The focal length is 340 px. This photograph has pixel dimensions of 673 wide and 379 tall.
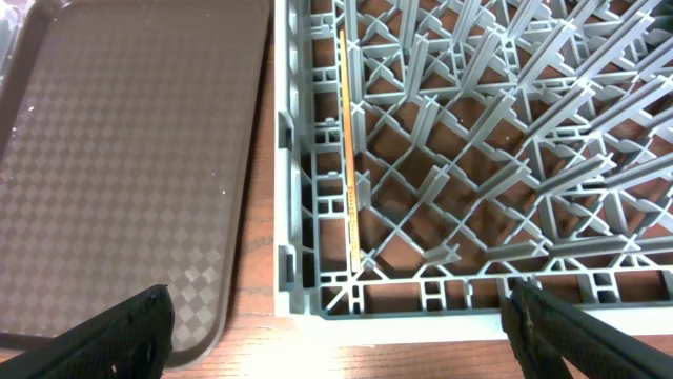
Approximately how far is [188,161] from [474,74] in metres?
0.286

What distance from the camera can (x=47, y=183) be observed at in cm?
35.9

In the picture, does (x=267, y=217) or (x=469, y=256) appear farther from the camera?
(x=267, y=217)

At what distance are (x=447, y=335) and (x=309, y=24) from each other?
316 mm

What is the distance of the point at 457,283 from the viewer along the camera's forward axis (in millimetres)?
286

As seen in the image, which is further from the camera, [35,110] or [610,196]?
[35,110]

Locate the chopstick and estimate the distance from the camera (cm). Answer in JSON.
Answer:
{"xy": [349, 157], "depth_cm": 31.0}

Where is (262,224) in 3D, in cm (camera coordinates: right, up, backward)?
(-6.7, -3.5, -32.4)

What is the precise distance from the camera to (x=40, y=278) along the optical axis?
13.07 inches

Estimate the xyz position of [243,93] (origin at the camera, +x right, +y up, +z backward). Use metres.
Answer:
(-0.095, 0.100, -0.362)

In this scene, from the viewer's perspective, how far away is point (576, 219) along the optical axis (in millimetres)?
291

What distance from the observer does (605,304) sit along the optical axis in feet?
0.865

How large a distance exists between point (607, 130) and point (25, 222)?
0.565 metres

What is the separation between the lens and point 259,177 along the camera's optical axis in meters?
0.338

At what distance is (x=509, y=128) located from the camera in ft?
1.059

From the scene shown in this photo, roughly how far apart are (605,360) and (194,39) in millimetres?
435

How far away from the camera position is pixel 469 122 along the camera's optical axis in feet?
1.068

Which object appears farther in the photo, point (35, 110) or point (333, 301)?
point (35, 110)
